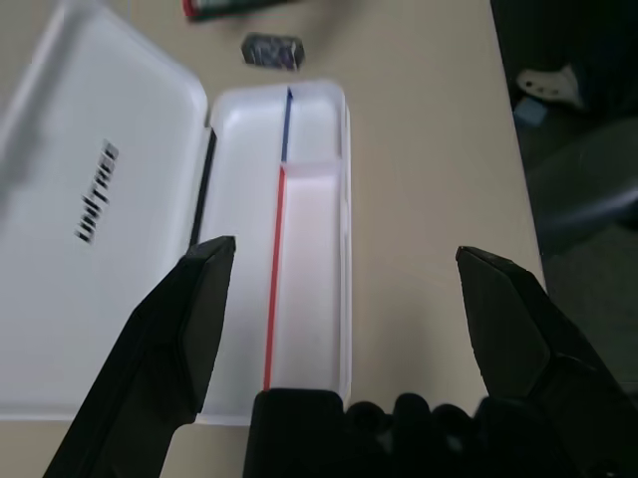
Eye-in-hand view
> Find the distance between pixel <593, 428> and pixel <612, 305>. Answer in millimetres.
~1040 mm
> How long would a straight line from pixel <490, 196> to pixel <70, 52> be in millimetres?
~225 mm
> From this vantage point, how far off is pixel <612, 305> in millimetres?
~893 mm
> Given 100 mm, is pixel <97, 448> nearer the camera than that?
yes
